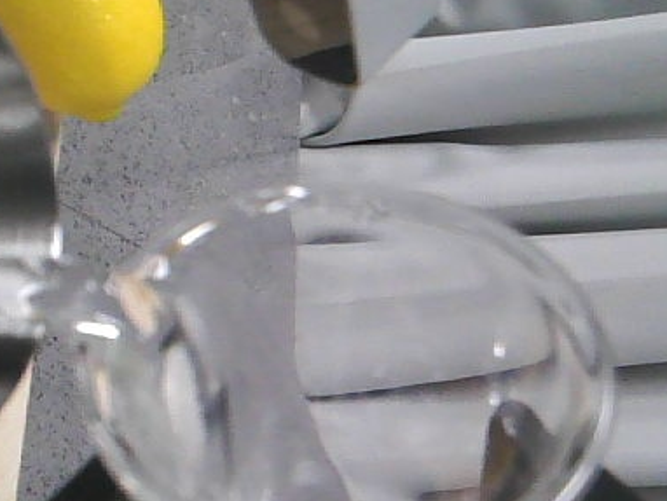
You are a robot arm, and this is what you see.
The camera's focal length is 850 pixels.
Going straight from the surface at 552,23 to the surface at 397,353 covers 641 mm.
Of the pair the surface at 542,437 and the surface at 385,124, the one farther out is the surface at 385,124.
The z-distance from the camera to the surface at 192,245 is 91 mm.
The distance from the camera to the surface at 552,23 comes out to 705 mm.
From the lens, the surface at 348,363 is about 120 mm away.
The surface at 397,353 sits 122 mm from the camera.
